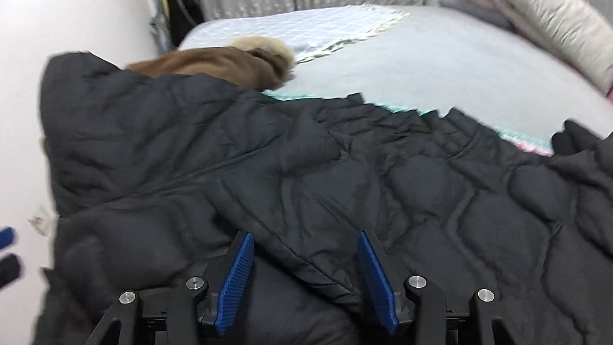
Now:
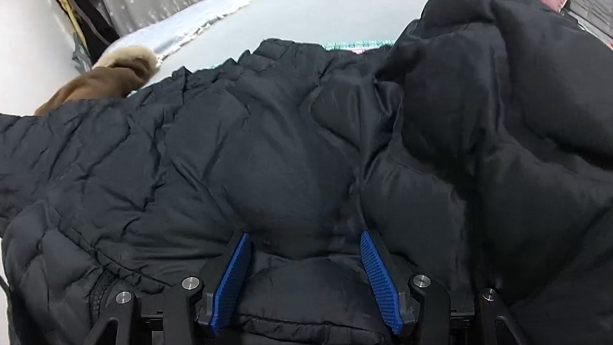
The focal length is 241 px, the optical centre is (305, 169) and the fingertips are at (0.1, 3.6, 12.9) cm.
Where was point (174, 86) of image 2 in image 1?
[355, 114]
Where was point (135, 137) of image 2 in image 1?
[355, 163]
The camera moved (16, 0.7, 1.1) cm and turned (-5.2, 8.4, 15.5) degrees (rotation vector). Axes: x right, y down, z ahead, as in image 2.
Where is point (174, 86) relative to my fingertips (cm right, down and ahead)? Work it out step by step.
Match in image 1: (355, 114)
Lens distortion: too large to triangulate
Depth ≈ 25.5 cm
Right of the camera ≈ -16.3 cm
Down from the camera ≈ -10.3 cm
From the fingertips = (right, down, depth) − fingertips = (-16.3, -10.3, 25.5) − (0.1, 3.6, 12.9) = (-16.4, -13.9, 12.6) cm
Between the fingers? no
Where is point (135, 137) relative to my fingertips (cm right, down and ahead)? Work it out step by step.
Match in image 1: (355, 163)
Lens distortion: too large to triangulate
Depth ≈ 16.7 cm
Right of the camera ≈ -14.5 cm
Down from the camera ≈ -2.7 cm
From the fingertips = (right, down, depth) − fingertips = (-14.5, -2.7, 16.7) − (0.1, 3.6, 12.9) = (-14.6, -6.3, 3.8) cm
Between the fingers? no
